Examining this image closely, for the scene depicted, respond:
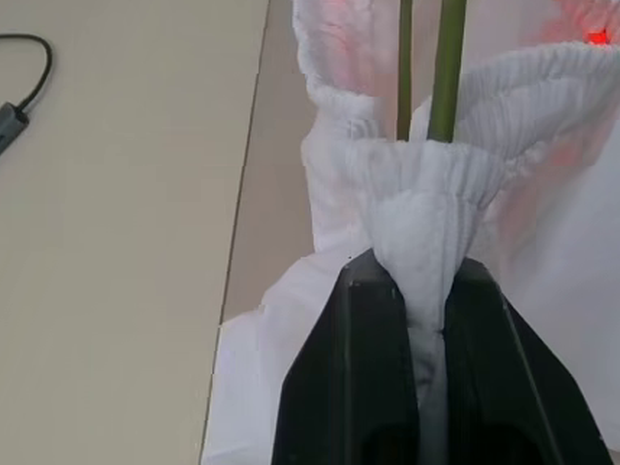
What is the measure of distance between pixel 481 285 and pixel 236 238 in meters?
0.245

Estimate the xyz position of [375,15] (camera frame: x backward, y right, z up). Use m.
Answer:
(-0.141, 0.016, 0.054)

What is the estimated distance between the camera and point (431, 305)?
0.072 m

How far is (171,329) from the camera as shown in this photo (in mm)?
300

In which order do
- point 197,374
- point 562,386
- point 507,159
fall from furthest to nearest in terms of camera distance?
1. point 197,374
2. point 507,159
3. point 562,386

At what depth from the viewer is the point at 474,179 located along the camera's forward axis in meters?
0.074

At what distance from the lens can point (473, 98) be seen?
0.085 meters

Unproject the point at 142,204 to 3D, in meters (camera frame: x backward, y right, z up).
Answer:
(-0.352, -0.101, 0.017)

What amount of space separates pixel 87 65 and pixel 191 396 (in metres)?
0.290

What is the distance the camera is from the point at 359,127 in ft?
0.285

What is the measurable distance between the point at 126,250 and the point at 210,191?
61 mm

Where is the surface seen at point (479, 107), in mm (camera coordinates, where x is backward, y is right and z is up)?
(-86, 26, 19)

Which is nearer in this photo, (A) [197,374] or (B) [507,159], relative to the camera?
(B) [507,159]

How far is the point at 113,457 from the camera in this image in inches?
11.07

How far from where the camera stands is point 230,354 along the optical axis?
272 mm

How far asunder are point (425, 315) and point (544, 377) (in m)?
0.016

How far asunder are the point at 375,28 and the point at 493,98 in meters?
0.063

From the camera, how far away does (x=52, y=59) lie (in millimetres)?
471

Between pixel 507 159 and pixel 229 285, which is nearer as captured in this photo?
pixel 507 159

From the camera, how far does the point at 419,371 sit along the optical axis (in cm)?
7.0

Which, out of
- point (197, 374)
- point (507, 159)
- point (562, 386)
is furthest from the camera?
point (197, 374)

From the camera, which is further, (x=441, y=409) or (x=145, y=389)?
(x=145, y=389)

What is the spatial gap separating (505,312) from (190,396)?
23.5 centimetres
